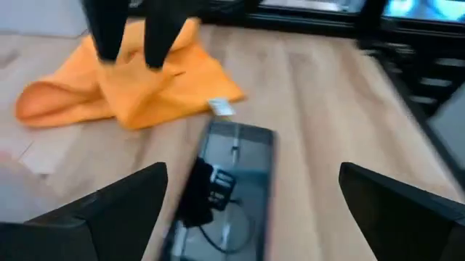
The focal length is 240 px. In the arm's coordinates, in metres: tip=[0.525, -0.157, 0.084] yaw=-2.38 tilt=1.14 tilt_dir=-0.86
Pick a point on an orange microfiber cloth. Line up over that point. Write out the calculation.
Orange microfiber cloth: at (92, 90)
Where the gripper would land: (239, 238)
Gap right in the image ≈ -0.149 m
Gap up in the image ≈ 0.132 m
Image right, in the arm's axes = (cos(yaw), sin(yaw)) = (cos(-2.38), sin(-2.38)) = (-0.724, -0.690)
Image up, in the arm's axes = (-sin(yaw), cos(yaw)) = (0.690, -0.724)
Move = gap right × image right + gap up × image up = -0.149 × (-0.724, -0.690) + 0.132 × (0.690, -0.724) = (0.199, 0.007) m
New position = tip + move = (0.525, -0.157) + (0.199, 0.007) = (0.724, -0.150) m
Length of the move = √(0.199² + 0.007²) = 0.199 m
Lined up before the move (within 0.02 m)? 0.199 ≥ 0.02, so no
